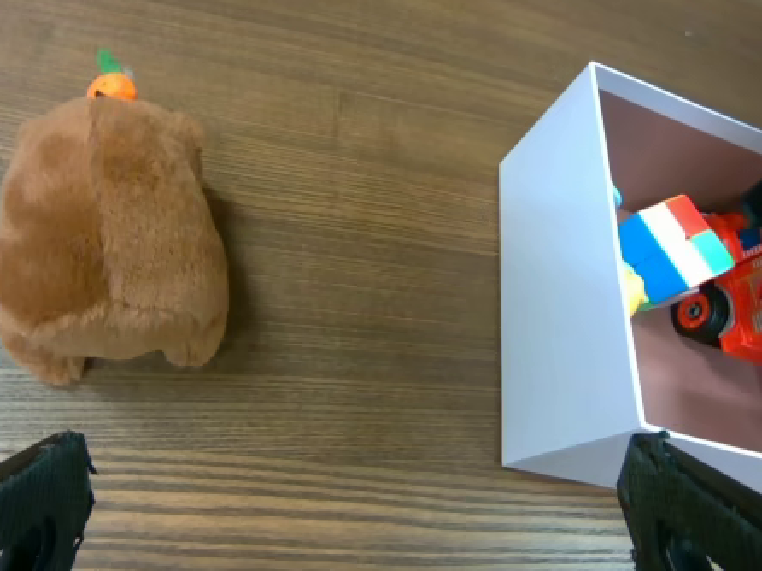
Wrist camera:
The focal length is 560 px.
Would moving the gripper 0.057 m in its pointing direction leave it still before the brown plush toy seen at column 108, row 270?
Yes
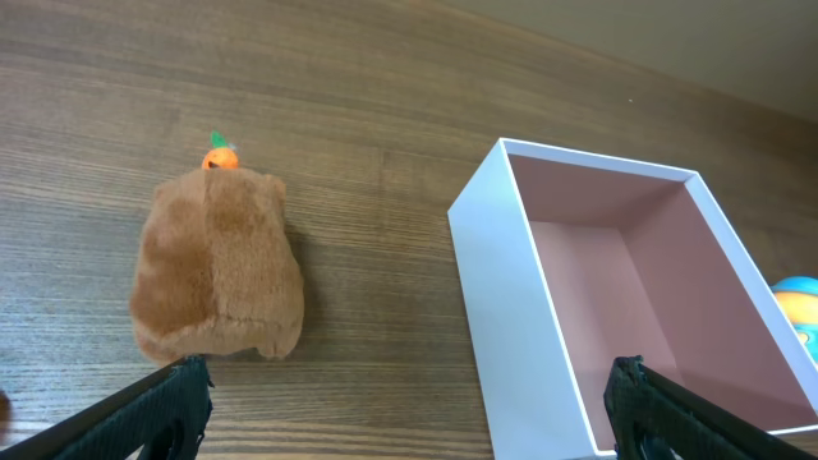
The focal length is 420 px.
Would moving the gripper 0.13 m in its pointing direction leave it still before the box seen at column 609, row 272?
Yes
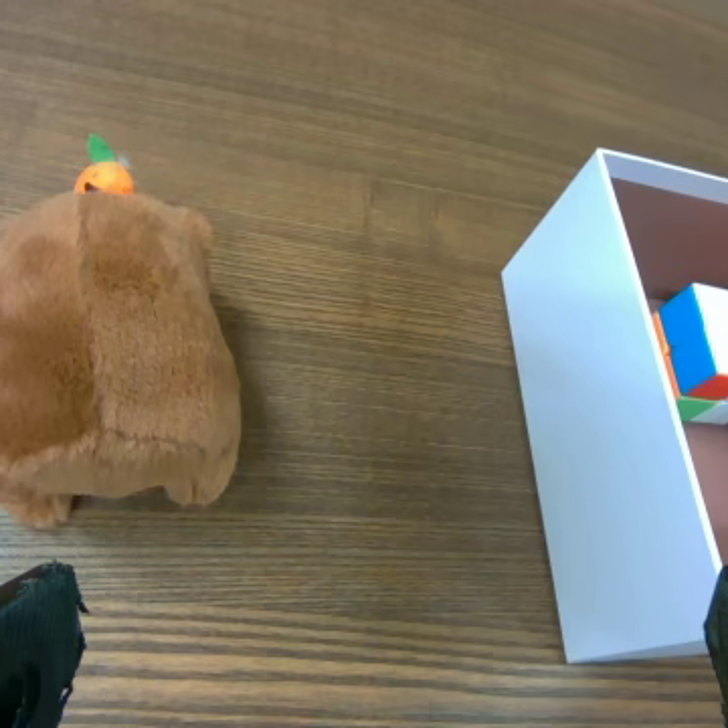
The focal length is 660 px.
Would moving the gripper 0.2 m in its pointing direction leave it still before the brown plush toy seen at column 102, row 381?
No
